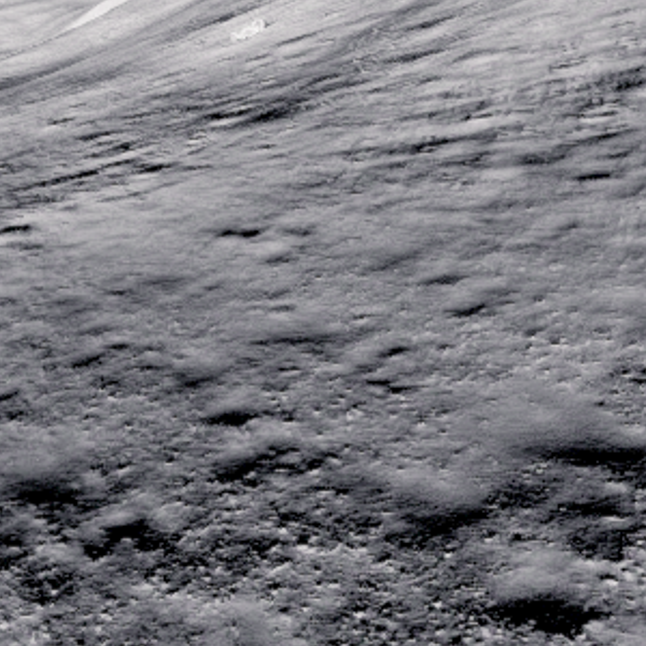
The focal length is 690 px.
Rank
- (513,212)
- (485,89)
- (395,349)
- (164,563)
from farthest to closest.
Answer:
(485,89)
(513,212)
(395,349)
(164,563)

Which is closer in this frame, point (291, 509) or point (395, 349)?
point (291, 509)

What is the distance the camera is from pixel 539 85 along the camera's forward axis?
18286 mm

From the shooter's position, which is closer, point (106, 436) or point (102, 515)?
point (102, 515)

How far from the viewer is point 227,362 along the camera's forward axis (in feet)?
32.8

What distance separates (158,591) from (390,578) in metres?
2.13

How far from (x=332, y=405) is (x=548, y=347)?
8.70ft

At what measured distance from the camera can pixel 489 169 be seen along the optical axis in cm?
1455

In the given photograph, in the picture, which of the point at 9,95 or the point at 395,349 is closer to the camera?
the point at 395,349

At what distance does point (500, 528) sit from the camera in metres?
6.74

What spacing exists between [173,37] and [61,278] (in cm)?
3403

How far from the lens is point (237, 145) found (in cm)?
2035

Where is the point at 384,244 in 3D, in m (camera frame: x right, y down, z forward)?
(0.97, -1.44, 12.56)

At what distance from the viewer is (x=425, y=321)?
33.0ft

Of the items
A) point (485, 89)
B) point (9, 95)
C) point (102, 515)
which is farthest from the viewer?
point (9, 95)

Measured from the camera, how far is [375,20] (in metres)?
29.3

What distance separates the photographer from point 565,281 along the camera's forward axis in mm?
10306

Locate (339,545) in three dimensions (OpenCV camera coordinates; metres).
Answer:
(0.07, 2.03, 6.78)

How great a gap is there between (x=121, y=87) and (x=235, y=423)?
30610 millimetres

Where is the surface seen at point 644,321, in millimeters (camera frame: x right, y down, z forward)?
(3650, -80, 9131)

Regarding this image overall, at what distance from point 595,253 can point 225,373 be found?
5.58 metres

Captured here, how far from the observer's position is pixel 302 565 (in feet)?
21.8

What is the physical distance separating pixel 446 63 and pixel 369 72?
280cm
